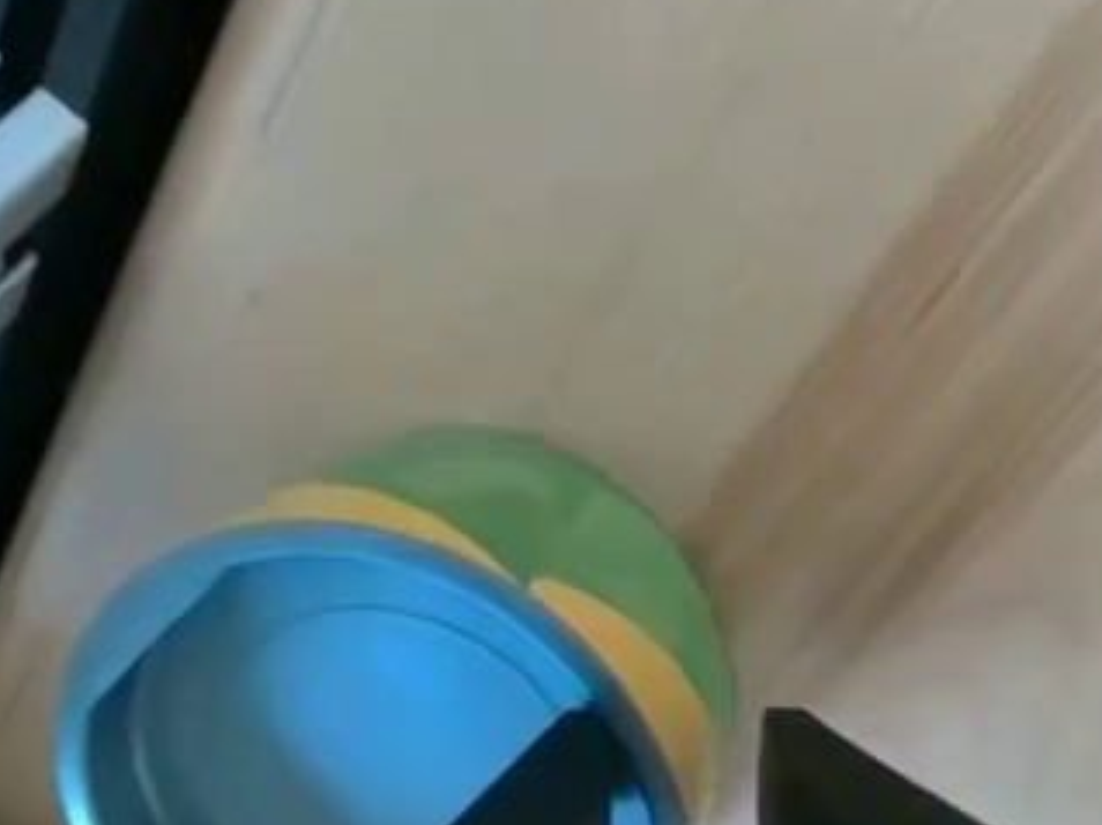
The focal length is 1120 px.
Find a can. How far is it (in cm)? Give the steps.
Position in the image: (334, 660)
Endpoints: (68, 680), (712, 757)
Size in pixels = √((712 − 68)² + (757 − 680)²) = 649 px
Actual size ≈ 6.4 cm
Depth = focal length × actual size / size in pixels = 1120 × 6.4 / 649 = 11.0 cm
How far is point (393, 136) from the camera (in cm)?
11.8
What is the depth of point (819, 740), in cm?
9.7
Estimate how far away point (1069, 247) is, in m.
0.103
